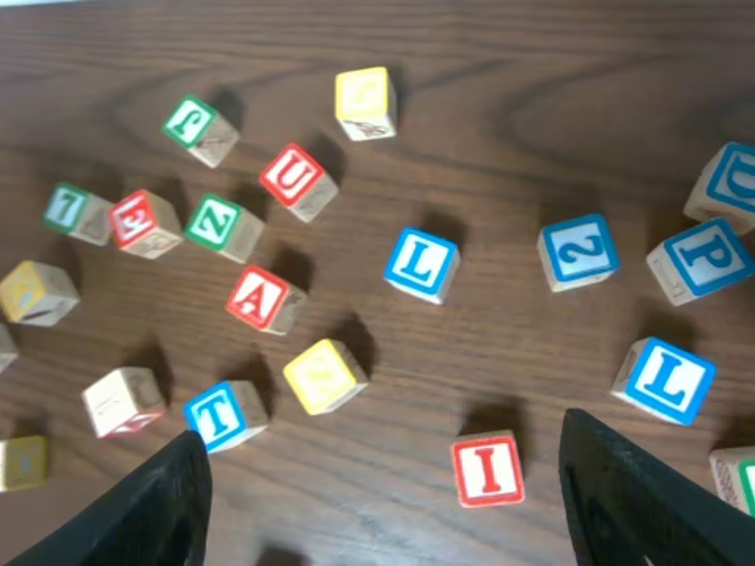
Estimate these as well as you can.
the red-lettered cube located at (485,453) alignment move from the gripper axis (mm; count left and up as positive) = [-54, -104]
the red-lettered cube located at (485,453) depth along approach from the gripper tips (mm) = 114
